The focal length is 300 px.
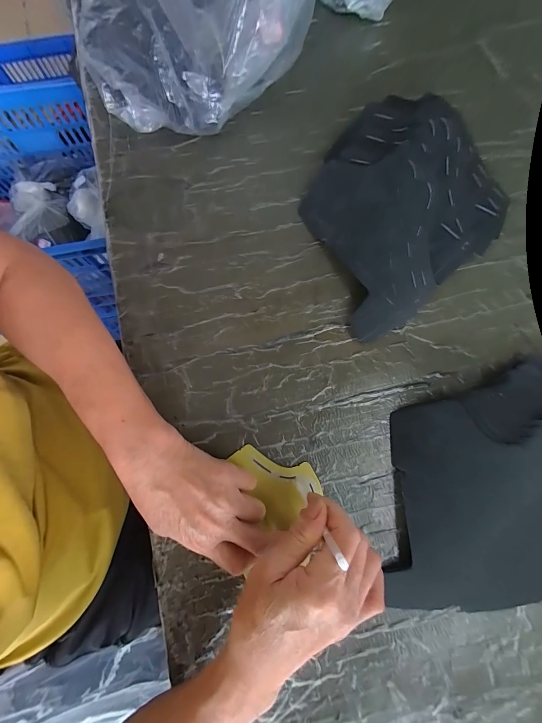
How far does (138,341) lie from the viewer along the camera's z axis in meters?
0.310

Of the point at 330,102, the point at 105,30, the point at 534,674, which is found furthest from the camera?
the point at 330,102

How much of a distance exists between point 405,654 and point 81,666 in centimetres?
49.1

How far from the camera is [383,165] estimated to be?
301mm

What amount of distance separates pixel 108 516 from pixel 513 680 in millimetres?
395

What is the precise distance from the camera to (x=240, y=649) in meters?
0.186

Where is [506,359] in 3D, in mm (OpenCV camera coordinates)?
(252, -2, 317)

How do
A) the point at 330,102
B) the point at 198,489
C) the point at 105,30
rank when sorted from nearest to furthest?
the point at 198,489
the point at 105,30
the point at 330,102

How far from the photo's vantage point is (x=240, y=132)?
0.363m

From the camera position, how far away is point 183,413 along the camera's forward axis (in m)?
0.300

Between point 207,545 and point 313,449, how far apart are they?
12.6 centimetres

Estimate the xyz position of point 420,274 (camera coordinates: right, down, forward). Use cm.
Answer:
(15.6, -9.1, 31.0)

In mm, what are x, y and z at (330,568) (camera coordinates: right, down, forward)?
(38, 131, 188)

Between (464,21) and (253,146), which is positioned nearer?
(253,146)

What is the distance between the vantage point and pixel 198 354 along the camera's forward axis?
0.312m

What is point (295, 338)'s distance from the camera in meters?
0.322

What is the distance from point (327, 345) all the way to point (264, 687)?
266 millimetres

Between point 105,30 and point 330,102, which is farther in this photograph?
point 330,102

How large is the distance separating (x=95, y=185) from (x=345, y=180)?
1.920 feet

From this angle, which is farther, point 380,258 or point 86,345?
point 380,258

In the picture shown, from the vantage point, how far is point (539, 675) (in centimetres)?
25.9

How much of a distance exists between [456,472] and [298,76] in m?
0.494

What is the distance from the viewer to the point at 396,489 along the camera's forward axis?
292 millimetres
